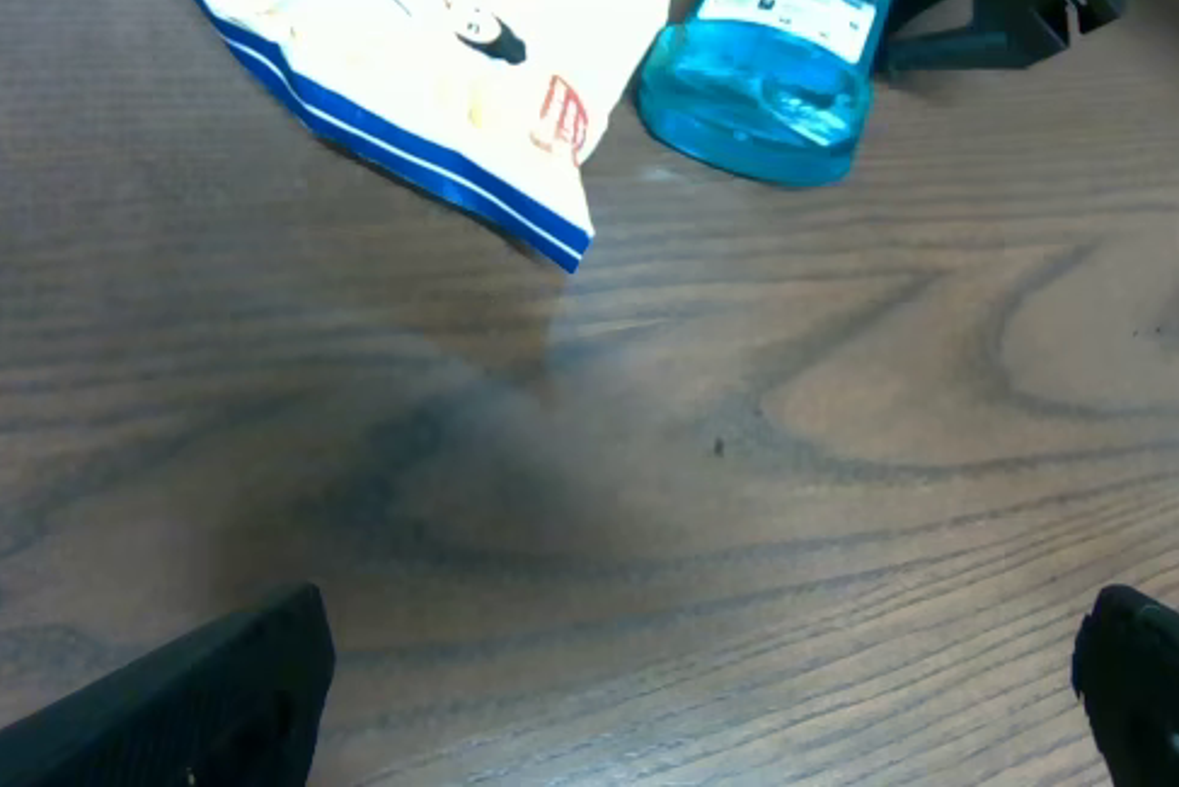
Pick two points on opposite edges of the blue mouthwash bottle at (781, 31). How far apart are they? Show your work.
Physical size ≈ 6.3 cm
Endpoints: (697, 7), (873, 59)
Size in pixels = √((873 - 697)² + (59 - 7)²) = 184 px
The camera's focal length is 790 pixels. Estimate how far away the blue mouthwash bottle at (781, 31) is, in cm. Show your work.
Depth = focal length × physical size / size in pixels = 790 × 6.3 / 184 = 27.0 cm
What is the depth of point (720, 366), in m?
0.25
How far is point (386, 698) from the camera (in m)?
0.19
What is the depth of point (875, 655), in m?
0.23
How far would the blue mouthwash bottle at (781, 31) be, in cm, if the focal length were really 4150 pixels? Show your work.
Depth = focal length × physical size / size in pixels = 4150 × 6.3 / 184 = 142.1 cm
